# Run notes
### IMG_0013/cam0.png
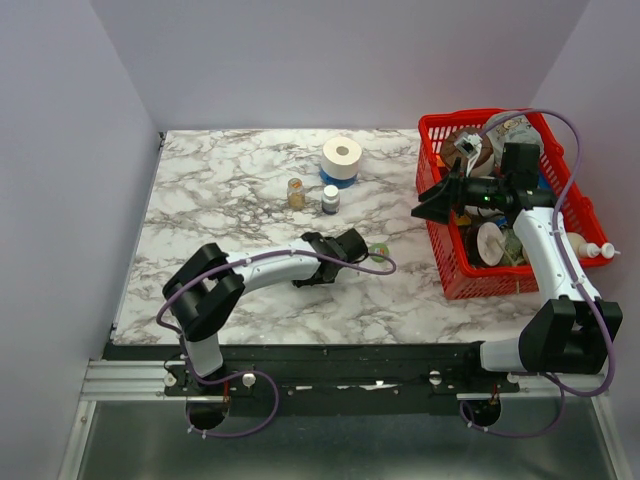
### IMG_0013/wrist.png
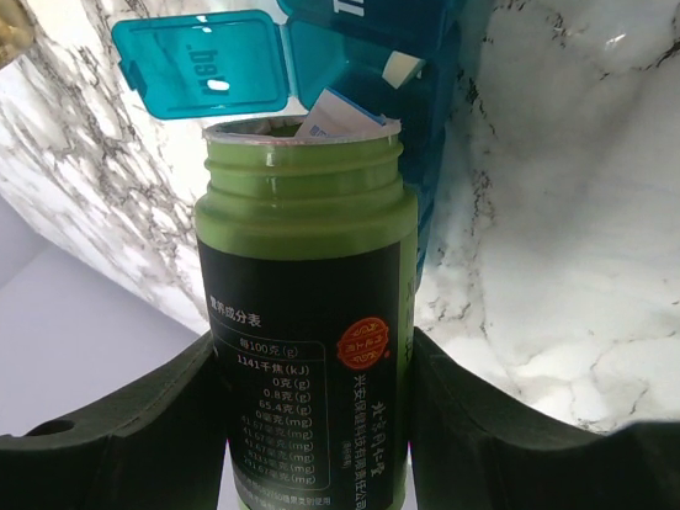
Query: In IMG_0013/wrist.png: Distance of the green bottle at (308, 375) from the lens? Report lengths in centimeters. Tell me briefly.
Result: The green bottle at (308, 375) sits 9.9 centimeters from the camera.
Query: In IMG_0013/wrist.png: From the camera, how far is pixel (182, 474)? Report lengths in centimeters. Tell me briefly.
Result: In camera coordinates, pixel (182, 474) has a depth of 8.3 centimeters.
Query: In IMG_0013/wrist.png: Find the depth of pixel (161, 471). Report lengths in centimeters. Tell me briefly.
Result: Along the camera's viewing axis, pixel (161, 471) is 7.4 centimeters out.
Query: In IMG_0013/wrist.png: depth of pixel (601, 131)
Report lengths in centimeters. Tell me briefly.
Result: Relative to the camera, pixel (601, 131) sits at a depth of 11.3 centimeters.
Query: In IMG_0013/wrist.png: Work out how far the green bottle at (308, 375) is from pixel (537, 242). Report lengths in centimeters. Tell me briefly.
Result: The straight-line distance between the green bottle at (308, 375) and pixel (537, 242) is 9.2 centimeters.
